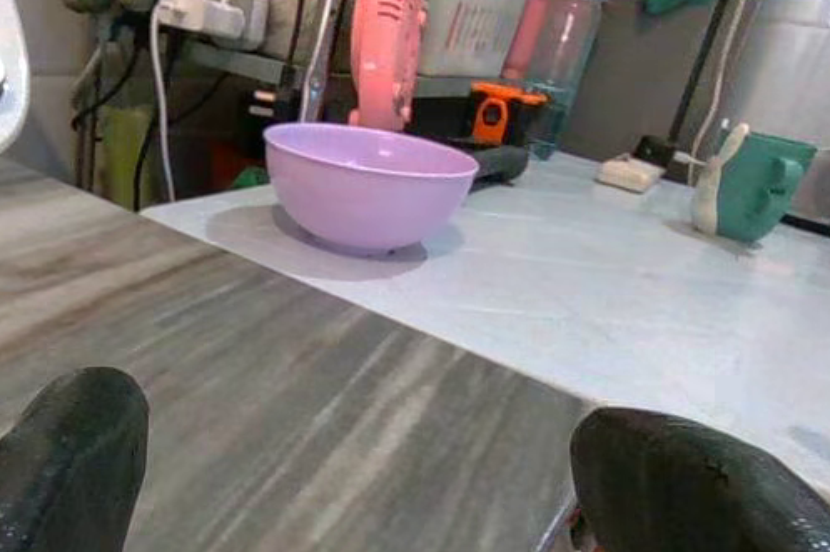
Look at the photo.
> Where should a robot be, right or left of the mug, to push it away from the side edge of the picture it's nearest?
Right.
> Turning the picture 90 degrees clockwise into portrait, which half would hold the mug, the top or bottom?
Bottom.
